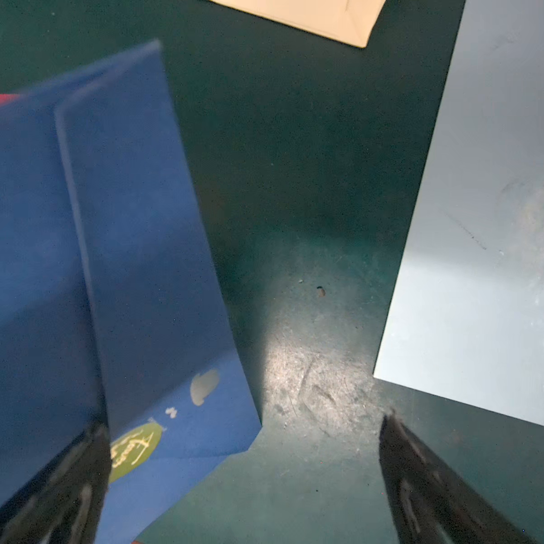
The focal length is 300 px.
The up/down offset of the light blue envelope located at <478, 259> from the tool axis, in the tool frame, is 0.6 inches up.
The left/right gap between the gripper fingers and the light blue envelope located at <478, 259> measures 5.3 inches right.
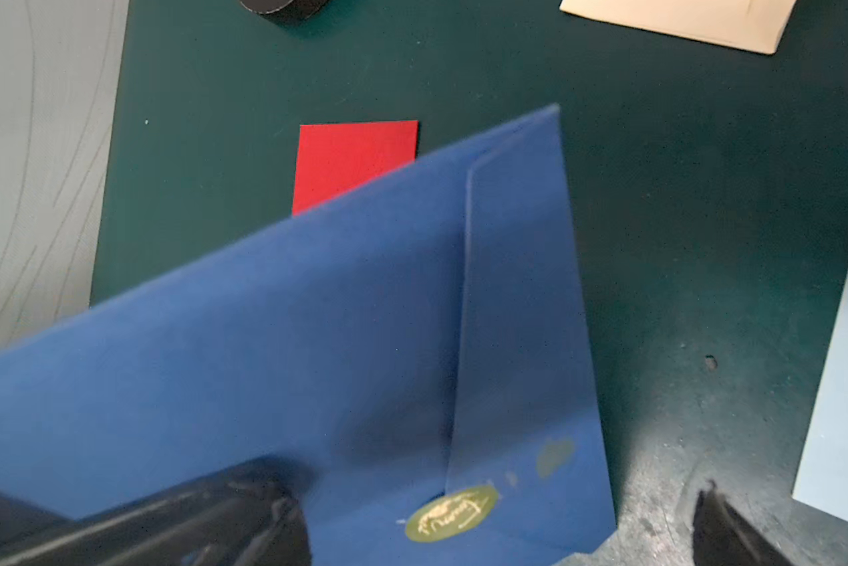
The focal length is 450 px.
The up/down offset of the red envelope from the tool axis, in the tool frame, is 0.7 inches up.
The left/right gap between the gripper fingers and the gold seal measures 0.5 inches left.
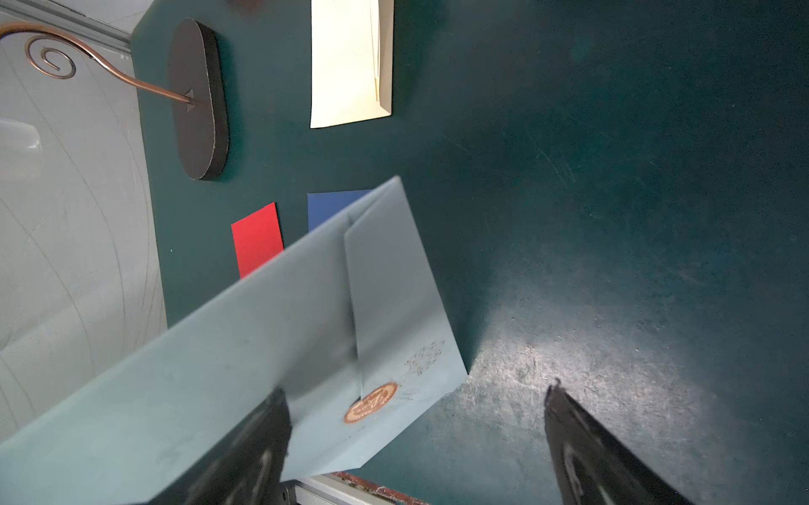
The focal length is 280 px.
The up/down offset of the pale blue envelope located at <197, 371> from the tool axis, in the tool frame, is 1.1 inches up.
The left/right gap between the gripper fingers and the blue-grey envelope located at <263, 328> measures 1.6 inches left.
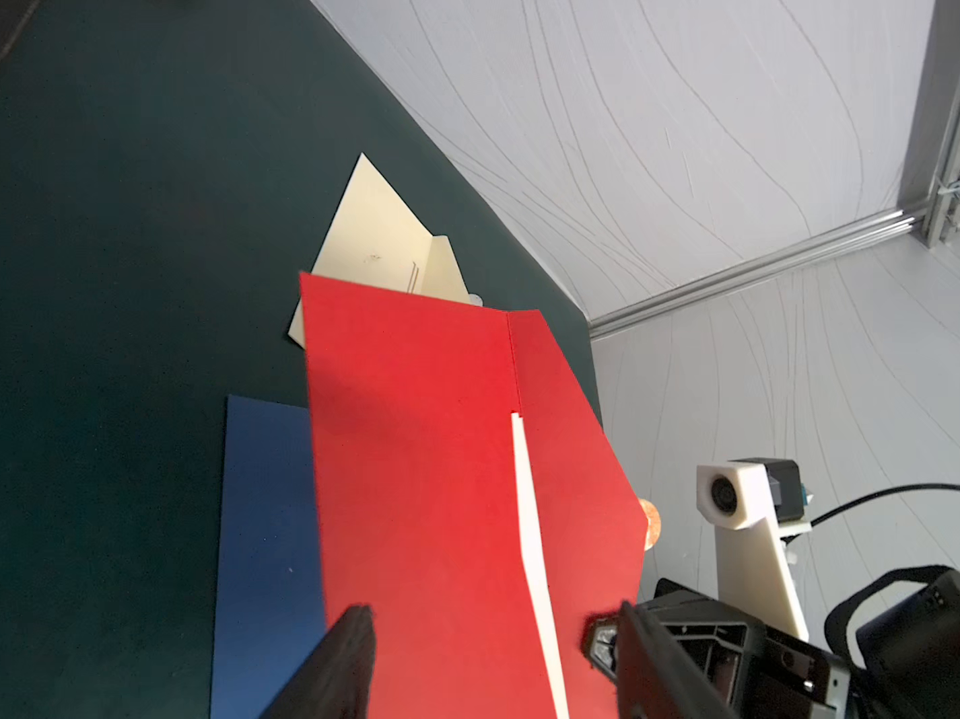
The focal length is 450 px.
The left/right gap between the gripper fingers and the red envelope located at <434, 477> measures 1.0 inches left.
